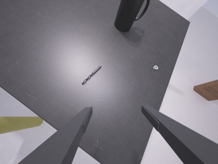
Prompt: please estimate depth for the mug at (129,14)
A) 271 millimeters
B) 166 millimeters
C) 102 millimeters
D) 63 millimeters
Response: A

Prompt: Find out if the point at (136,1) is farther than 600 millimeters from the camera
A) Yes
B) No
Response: B

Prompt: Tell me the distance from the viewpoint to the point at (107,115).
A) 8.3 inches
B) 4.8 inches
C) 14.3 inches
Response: A

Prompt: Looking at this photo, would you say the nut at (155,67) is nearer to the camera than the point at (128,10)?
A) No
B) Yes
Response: A

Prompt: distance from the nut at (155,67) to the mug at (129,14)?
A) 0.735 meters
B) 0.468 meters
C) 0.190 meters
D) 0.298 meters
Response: C

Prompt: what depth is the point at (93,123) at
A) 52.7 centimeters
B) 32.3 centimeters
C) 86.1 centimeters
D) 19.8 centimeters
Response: D

